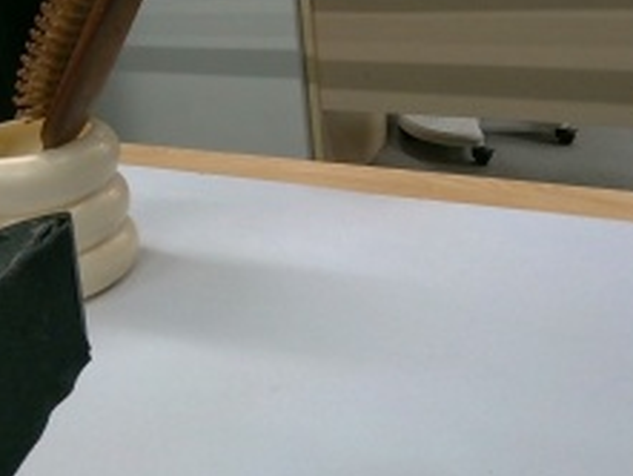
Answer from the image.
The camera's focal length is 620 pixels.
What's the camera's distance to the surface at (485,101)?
I'd estimate 147.4 cm.
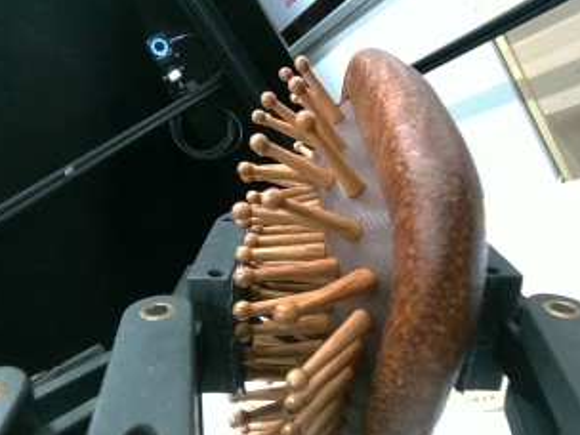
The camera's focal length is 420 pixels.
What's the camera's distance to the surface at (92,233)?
I'd estimate 127.9 cm.
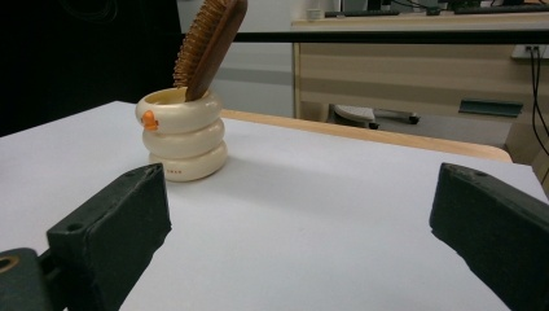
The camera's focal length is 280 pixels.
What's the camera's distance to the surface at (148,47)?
I'd estimate 145.9 cm.
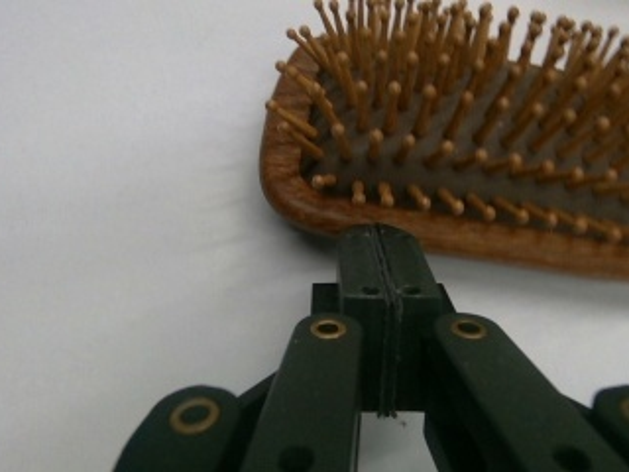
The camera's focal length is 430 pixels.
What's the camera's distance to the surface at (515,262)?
I'd estimate 10.3 cm.
